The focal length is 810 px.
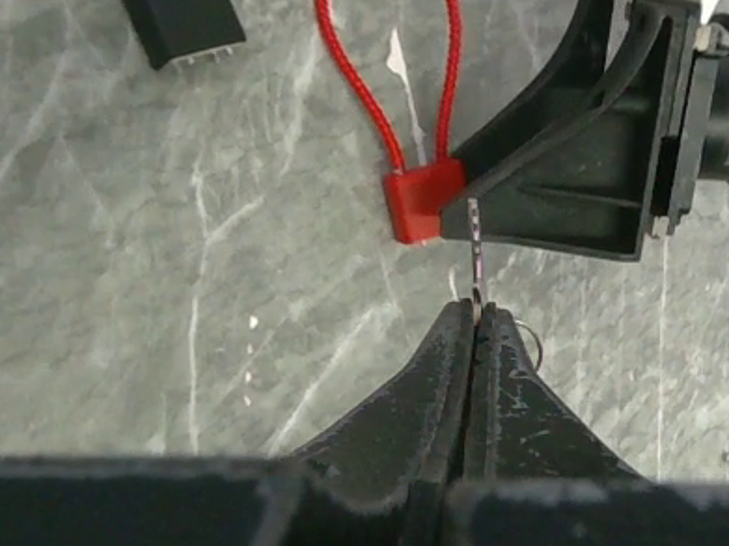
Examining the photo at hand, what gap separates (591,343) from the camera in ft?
1.430

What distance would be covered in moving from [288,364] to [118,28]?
139 millimetres

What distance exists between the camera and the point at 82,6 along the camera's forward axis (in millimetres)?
295

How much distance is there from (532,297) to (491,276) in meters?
0.030

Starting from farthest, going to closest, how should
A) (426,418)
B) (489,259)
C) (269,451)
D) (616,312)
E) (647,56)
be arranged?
(616,312) → (489,259) → (269,451) → (647,56) → (426,418)

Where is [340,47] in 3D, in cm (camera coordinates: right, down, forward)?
(-0.9, -9.7, 34.7)

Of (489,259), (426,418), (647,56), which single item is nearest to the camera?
(426,418)

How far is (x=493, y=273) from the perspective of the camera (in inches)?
15.60

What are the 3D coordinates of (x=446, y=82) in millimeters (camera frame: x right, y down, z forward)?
(39, -90, 376)

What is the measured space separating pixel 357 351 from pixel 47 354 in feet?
0.390

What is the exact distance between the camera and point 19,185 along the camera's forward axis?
283 mm

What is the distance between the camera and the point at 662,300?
1.560ft

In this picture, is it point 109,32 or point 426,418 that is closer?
point 426,418

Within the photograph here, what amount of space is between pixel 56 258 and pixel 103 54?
7.3cm

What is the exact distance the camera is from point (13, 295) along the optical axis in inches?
11.05

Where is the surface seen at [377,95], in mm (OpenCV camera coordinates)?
(7, -79, 362)

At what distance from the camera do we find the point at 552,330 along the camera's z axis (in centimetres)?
41.8

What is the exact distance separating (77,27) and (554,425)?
0.258 metres

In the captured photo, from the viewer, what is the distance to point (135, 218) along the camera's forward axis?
30.3cm

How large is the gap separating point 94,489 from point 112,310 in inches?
10.63

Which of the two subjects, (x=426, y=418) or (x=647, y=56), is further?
(x=647, y=56)

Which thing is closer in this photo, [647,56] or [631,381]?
[647,56]

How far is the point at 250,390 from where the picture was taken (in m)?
0.324
